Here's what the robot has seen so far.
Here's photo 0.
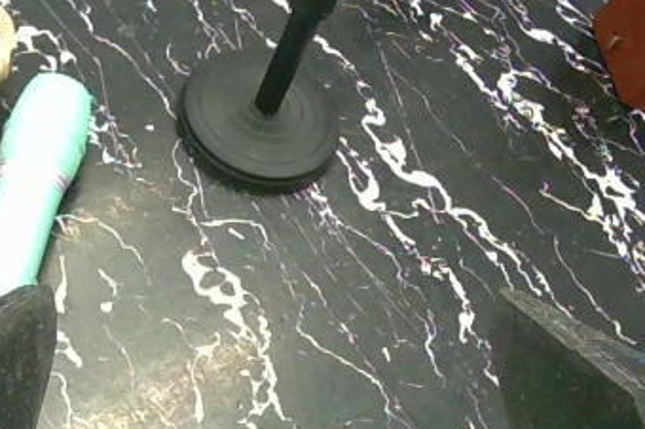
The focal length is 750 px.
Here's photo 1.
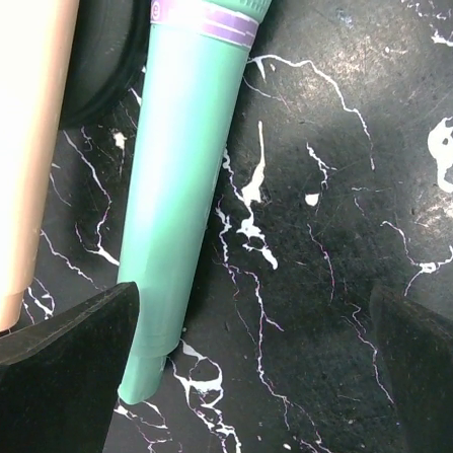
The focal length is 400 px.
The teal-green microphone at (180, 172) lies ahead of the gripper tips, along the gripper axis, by 0.032 m.
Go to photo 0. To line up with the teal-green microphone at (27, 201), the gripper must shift left.
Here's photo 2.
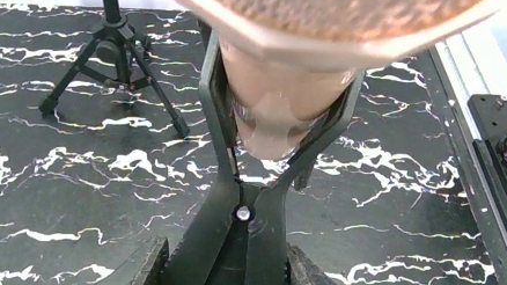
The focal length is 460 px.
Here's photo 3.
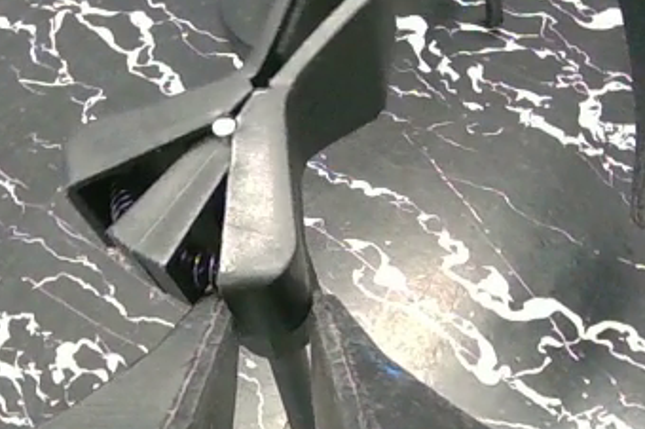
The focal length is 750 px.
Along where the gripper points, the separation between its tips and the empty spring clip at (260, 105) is 0.035 m.
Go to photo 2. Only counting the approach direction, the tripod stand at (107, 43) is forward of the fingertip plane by 0.301 m.
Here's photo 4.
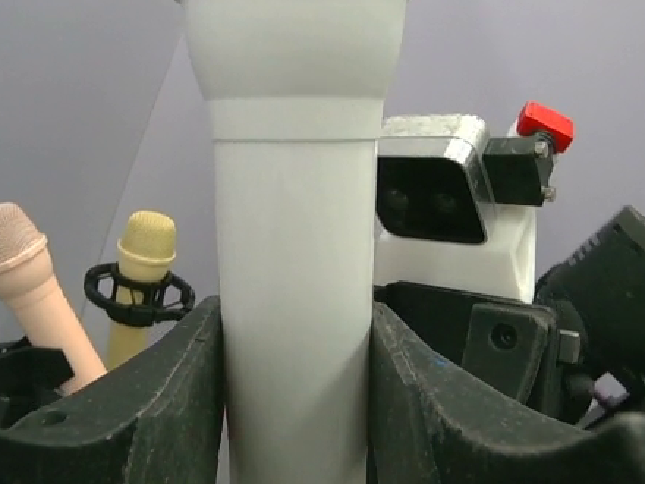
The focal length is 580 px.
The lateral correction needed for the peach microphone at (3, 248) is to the left.
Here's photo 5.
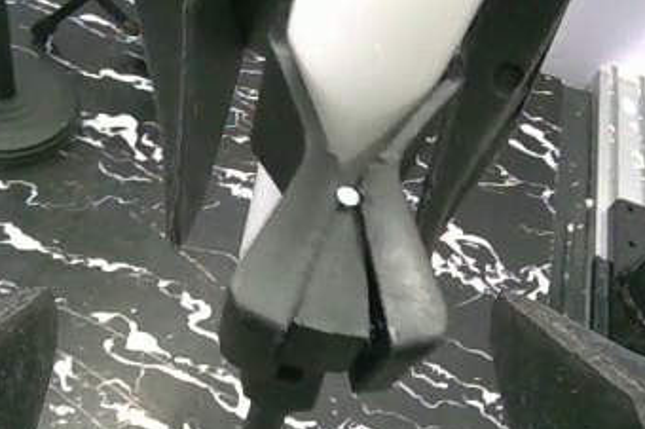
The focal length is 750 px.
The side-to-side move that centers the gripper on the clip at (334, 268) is 0.011 m to the right.
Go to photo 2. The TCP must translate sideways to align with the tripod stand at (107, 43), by 0.116 m to the left.
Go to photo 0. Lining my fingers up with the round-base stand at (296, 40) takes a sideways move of 0.010 m to the right.
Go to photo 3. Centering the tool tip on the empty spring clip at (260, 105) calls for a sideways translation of 0.003 m to the left.
